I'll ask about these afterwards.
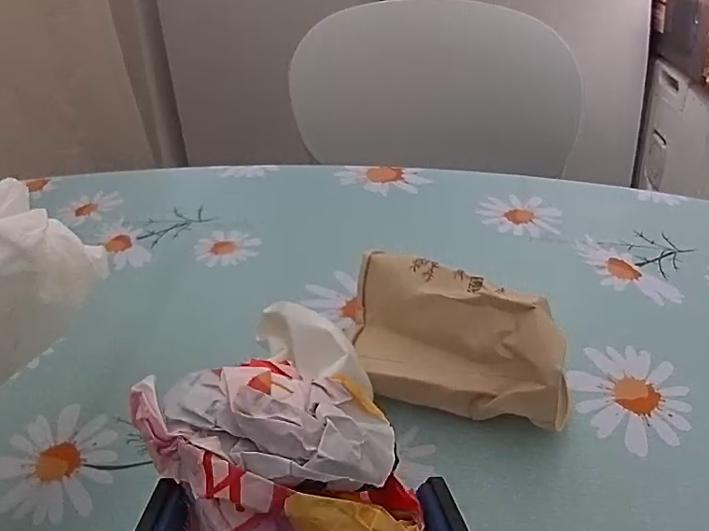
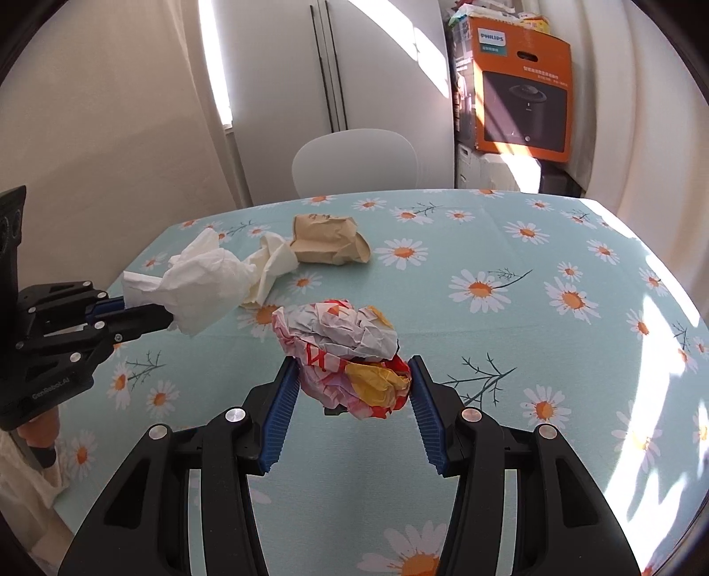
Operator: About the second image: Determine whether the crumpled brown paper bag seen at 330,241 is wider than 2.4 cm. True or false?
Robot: True
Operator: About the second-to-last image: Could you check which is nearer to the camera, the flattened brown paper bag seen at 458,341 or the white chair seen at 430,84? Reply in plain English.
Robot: The flattened brown paper bag is closest.
